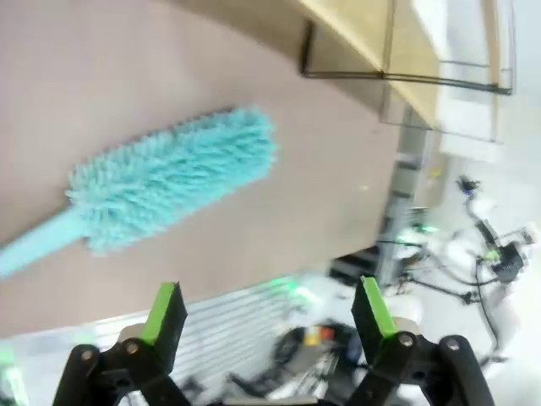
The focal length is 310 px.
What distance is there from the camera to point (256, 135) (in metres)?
0.441

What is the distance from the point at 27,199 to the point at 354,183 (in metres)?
0.727

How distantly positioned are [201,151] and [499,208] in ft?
10.831

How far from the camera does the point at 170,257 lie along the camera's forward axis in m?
0.418

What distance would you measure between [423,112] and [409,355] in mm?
672

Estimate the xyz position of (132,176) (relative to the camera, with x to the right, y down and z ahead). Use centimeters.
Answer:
(-15.9, -3.6, 32.4)

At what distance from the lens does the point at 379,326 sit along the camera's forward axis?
10.2cm

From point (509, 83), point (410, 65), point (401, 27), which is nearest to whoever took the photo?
point (509, 83)

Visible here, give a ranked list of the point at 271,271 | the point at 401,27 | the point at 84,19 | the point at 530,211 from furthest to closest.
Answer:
the point at 530,211 > the point at 271,271 > the point at 401,27 > the point at 84,19

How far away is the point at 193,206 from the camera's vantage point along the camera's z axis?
1.365 feet

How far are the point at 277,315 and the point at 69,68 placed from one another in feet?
2.915

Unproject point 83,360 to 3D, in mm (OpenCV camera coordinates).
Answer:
(-65, 52, 82)

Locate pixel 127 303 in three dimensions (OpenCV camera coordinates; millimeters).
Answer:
(-199, 131, 376)

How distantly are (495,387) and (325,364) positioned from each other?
3208 mm

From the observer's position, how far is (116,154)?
0.314m

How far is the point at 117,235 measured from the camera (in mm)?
328

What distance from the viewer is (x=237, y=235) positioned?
1.684ft

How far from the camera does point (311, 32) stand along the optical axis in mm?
506

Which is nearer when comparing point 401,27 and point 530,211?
point 401,27

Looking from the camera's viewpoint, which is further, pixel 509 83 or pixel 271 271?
pixel 271 271

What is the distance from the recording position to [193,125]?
0.380m

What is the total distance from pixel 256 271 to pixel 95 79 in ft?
1.415

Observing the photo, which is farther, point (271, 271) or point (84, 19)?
point (271, 271)
